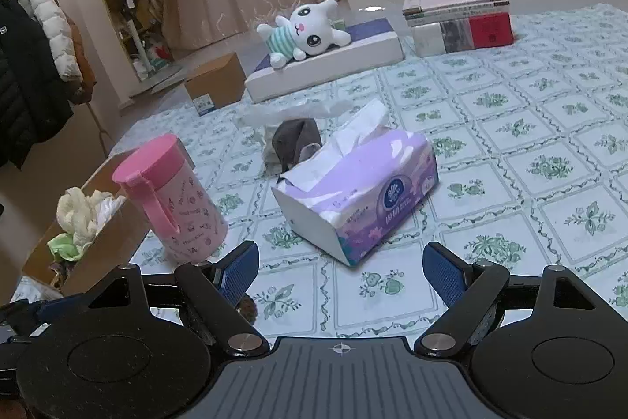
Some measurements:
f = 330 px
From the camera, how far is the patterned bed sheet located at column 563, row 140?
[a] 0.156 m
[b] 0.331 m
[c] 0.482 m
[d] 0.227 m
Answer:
[b] 0.331 m
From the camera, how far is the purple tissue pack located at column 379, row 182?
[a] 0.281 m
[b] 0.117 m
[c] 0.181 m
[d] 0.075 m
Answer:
[a] 0.281 m
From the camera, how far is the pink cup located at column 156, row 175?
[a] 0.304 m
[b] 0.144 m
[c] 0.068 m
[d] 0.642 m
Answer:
[a] 0.304 m
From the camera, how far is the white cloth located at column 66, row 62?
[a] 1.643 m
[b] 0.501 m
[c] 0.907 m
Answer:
[c] 0.907 m
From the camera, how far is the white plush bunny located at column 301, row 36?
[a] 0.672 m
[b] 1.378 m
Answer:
[a] 0.672 m
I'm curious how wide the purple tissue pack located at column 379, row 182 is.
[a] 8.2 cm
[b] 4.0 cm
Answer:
[a] 8.2 cm
